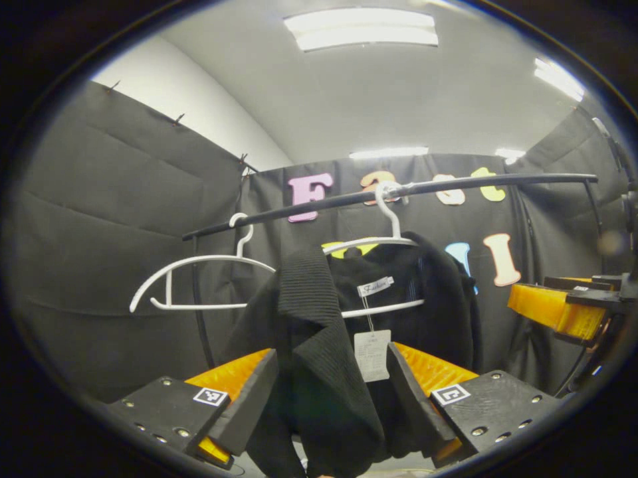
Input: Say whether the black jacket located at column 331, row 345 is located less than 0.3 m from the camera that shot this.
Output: yes
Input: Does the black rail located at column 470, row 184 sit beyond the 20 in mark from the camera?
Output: no
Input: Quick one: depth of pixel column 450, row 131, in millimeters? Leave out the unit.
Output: 1990
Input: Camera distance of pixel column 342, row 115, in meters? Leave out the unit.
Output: 2.118
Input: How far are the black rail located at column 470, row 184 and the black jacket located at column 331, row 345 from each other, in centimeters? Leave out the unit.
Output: 31.3
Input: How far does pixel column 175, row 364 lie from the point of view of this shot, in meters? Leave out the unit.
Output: 0.594
